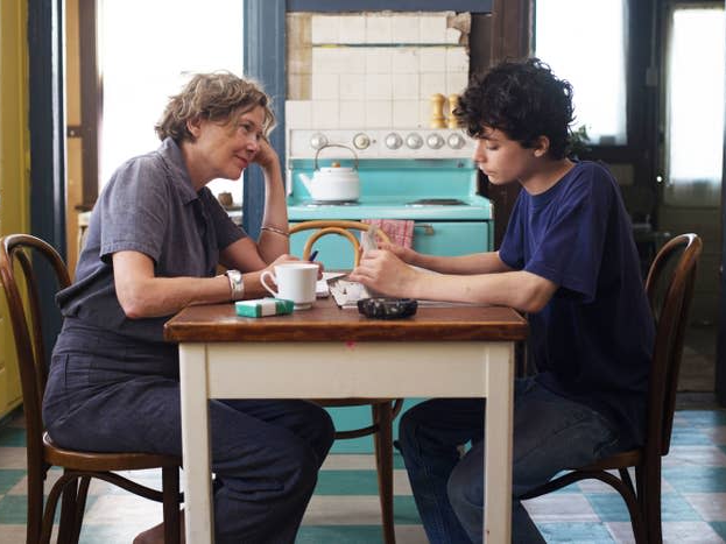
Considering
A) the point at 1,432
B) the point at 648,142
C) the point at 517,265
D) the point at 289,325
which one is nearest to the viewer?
the point at 289,325

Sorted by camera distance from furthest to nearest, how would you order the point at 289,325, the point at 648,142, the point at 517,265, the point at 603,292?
1. the point at 648,142
2. the point at 517,265
3. the point at 603,292
4. the point at 289,325

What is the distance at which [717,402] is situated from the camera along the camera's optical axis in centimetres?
461

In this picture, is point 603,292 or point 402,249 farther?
point 402,249

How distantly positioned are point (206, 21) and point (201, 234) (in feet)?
14.9

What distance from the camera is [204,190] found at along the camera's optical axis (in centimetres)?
257

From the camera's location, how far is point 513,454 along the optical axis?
79.7 inches

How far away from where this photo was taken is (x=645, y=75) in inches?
273

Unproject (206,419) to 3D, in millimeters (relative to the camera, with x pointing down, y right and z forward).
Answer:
(255, -270, 1841)

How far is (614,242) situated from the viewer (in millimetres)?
2124

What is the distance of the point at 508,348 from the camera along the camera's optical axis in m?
1.82

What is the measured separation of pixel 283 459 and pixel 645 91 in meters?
5.56

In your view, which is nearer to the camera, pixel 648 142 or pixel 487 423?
pixel 487 423

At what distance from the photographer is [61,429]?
6.93ft

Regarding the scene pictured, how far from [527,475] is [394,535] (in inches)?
38.2

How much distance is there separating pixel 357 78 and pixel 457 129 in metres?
0.49

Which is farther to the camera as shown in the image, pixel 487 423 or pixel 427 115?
pixel 427 115

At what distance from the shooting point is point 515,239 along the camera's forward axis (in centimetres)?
250

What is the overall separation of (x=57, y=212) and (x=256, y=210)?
33.5 inches

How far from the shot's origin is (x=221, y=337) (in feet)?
5.85

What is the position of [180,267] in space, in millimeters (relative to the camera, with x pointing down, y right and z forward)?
(-10, -383, 2230)

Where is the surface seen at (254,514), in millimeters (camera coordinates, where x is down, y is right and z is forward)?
(455, -203, 2003)

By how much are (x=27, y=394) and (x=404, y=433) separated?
0.82 metres
